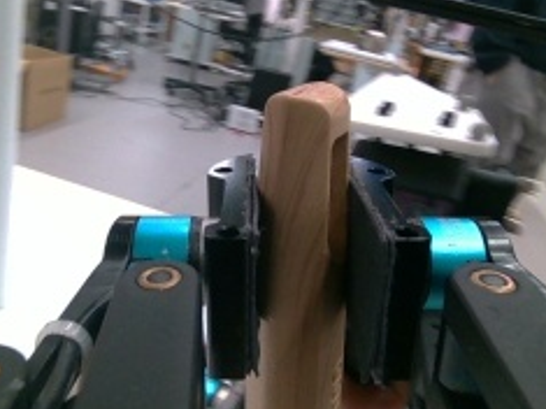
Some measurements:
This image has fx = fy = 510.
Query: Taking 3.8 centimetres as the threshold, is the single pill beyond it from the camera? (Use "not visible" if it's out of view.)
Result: not visible
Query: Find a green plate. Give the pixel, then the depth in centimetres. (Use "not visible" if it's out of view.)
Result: not visible
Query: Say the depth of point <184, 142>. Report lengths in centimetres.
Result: 290.1
